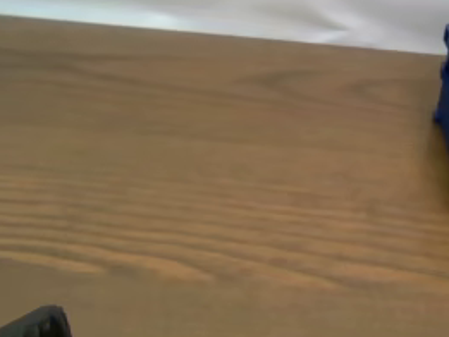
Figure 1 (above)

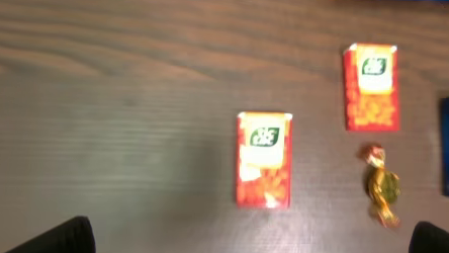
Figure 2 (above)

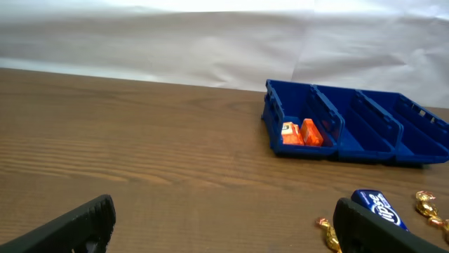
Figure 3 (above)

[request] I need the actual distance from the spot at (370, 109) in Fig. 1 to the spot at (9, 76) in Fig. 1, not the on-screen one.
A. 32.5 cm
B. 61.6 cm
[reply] A. 32.5 cm
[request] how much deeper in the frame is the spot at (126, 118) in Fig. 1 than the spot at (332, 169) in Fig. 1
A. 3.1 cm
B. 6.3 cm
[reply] B. 6.3 cm
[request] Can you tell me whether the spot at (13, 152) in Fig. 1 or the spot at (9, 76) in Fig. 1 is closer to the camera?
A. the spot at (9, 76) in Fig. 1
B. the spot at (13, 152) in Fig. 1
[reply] B. the spot at (13, 152) in Fig. 1
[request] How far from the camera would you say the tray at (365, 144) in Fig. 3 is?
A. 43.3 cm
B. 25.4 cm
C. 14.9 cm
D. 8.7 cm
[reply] A. 43.3 cm
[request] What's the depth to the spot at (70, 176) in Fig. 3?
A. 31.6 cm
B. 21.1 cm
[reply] A. 31.6 cm
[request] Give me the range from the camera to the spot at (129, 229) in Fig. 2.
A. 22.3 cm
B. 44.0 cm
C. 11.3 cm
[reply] A. 22.3 cm
